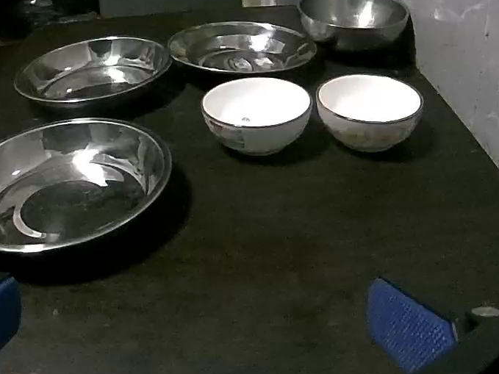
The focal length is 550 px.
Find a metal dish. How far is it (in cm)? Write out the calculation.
Position in the image: (217, 46)
Endpoints: (168, 48), (315, 48)
Apparent size = 315 - 168 = 147 px
Real size ≈ 15.9 cm
Distance from the camera = focal length · real size / apparent size = 550 · 15.9 / 147 = 59.5 cm
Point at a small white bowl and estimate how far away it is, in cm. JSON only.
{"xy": [389, 119], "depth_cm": 39.1}
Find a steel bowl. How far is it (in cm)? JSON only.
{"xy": [59, 186], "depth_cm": 40.6}
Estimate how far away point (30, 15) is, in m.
1.86
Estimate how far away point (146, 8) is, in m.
1.40
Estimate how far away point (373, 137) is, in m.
0.40
